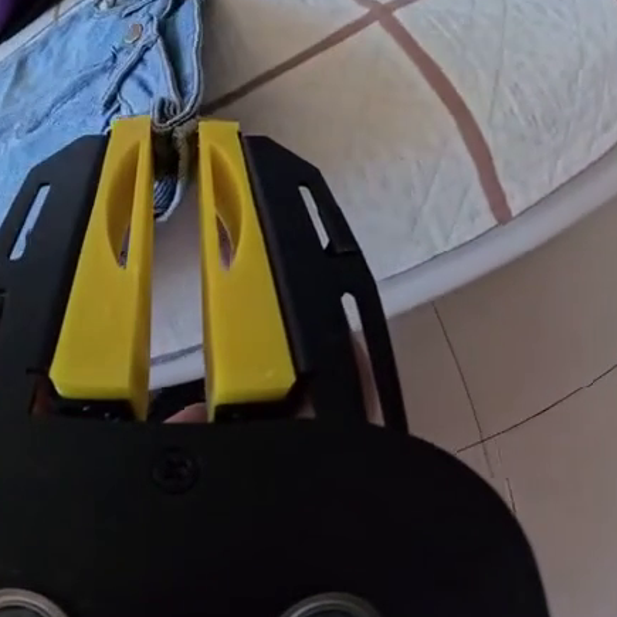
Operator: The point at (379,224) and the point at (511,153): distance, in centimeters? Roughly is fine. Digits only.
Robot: 11
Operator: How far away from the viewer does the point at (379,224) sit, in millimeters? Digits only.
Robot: 283
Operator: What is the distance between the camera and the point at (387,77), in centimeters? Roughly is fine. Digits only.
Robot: 27
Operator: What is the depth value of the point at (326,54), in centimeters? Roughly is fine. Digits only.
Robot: 29
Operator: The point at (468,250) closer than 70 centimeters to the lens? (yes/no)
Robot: Yes
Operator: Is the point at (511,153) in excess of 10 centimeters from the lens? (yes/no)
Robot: Yes
